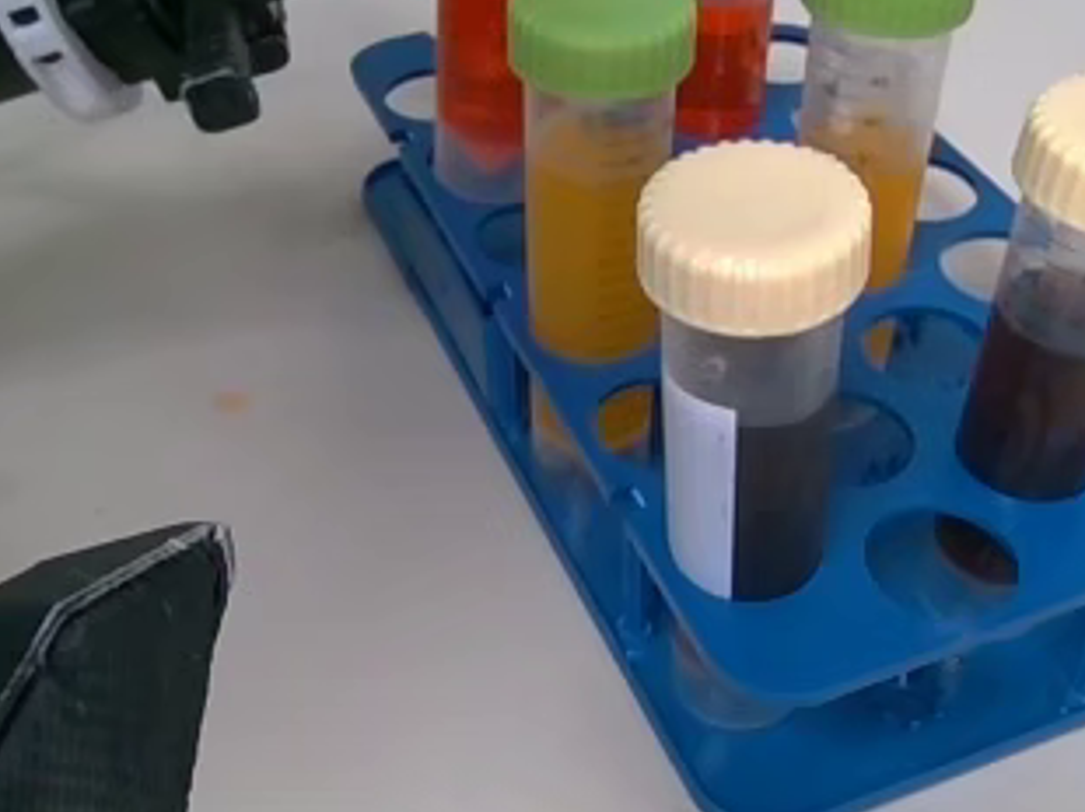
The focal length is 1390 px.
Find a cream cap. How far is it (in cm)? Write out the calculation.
Position in the image: (750, 229)
Endpoints: (638, 239), (869, 239)
Size in the image = 869 - 638 = 231 px
Real size ≈ 3.2 cm
Distance = focal length * real size / size in the image = 1390 * 3.2 / 231 = 19.3 cm
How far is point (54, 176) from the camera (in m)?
0.409
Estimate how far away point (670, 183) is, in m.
0.203
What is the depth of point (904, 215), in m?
0.295
